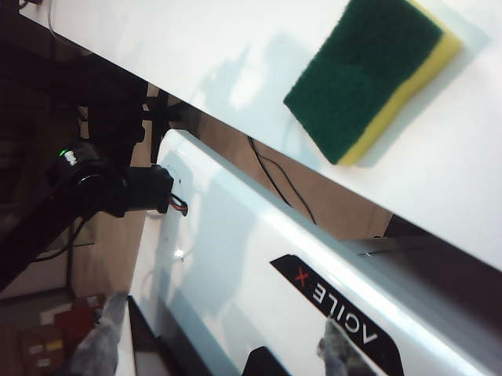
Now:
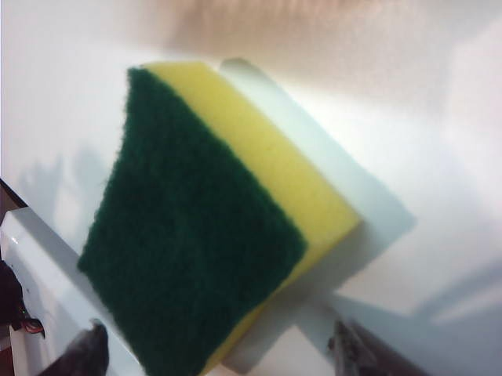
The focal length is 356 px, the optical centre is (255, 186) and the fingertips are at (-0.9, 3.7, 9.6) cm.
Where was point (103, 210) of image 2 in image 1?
[315, 59]
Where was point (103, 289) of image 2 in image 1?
[300, 109]
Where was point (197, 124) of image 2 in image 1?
out of view
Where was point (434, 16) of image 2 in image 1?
out of view
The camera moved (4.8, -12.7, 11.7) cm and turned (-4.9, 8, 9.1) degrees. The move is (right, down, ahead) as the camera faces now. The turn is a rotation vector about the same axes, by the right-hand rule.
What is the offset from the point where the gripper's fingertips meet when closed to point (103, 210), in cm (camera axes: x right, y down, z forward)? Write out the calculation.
In image 1: (315, 59)
Lens distortion: small
With the camera's turn undone = (315, 59) rotated by (4.9, -8, -9.1) degrees = (242, 21)
Disparity in y = 21 - 210 = -189 px
Pixels from centre = 21 - 186 = -165 px
Depth = (focal length * move down - pixels from centre * move ahead) / disparity = (356 * (-12.7) - (-165) * 11.7) / (-189) = (-4521.2 - (-1930.5)) / (-189) = -2590.7 / (-189) = 13.7 cm
Right of the camera = (x - centre x) * depth / focal length = (103 - 255) * 13.7 / 356 = -5.8 cm
Down from the camera = (y - centre y) * depth / focal length = (210 - 186) * 13.7 / 356 = 0.9 cm
Offset = (right, down, depth) - fingertips = (-5.8, 0.9, 13.7) - (-0.9, 3.7, 9.6) = (-4.9, -2.8, 4.1) cm
Between the fingers? no
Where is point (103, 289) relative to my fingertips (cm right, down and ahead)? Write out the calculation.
In image 1: (300, 109)
Lens distortion: small
With the camera's turn undone = (300, 109) rotated by (4.9, -8, -9.1) degrees = (235, 75)
Disparity in y = 75 - 289 = -214 px
Pixels from centre = 75 - 186 = -111 px
Depth = (focal length * move down - pixels from centre * move ahead) / disparity = (356 * (-12.7) - (-111) * 11.7) / (-214) = (-4521.2 - (-1298.7)) / (-214) = -3222.5 / (-214) = 15.1 cm
Right of the camera = (x - centre x) * depth / focal length = (103 - 255) * 15.1 / 356 = -6.4 cm
Down from the camera = (y - centre y) * depth / focal length = (289 - 186) * 15.1 / 356 = 4.4 cm
Offset = (right, down, depth) - fingertips = (-6.4, 4.4, 15.1) - (-0.9, 3.7, 9.6) = (-5.5, 0.7, 5.5) cm
Between the fingers? no
